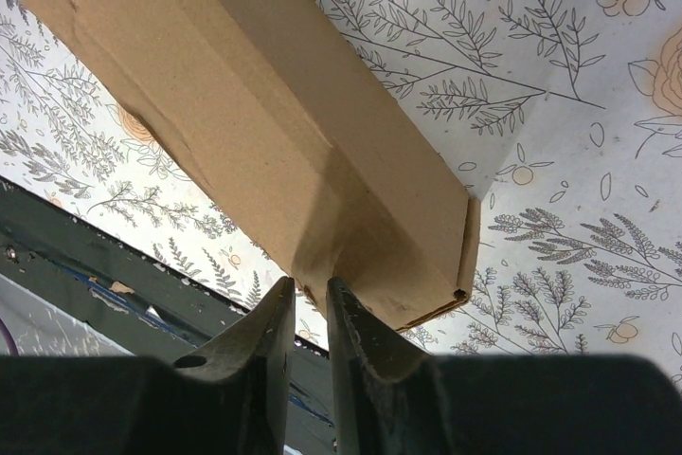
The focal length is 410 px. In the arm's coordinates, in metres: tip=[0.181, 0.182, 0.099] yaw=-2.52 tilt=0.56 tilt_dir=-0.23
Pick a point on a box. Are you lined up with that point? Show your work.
Box: pixel (240, 76)
Spot straight below the gripper: (311, 280)
Offset right in the image ≈ -0.022 m
Offset up in the image ≈ 0.070 m
Image right, in the arm's axes = (cos(yaw), sin(yaw)) = (cos(-2.52), sin(-2.52)) = (-0.813, -0.582)
Image up, in the arm's axes = (-sin(yaw), cos(yaw)) = (0.582, -0.813)
Move = offset right × image right + offset up × image up = -0.022 × (-0.813, -0.582) + 0.070 × (0.582, -0.813) = (0.059, -0.044) m
Target = tip + move = (0.181, 0.182) + (0.059, -0.044) = (0.240, 0.138) m
Distance to move = √(0.059² + (-0.044)²) = 0.074 m
Lined up (within 0.02 m)? 0.074 ≥ 0.02, so no
